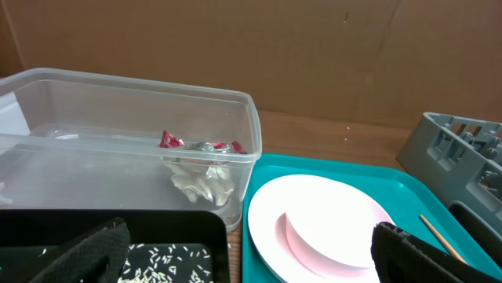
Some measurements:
claw tip to the teal tray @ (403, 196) distance: 15.9 inches
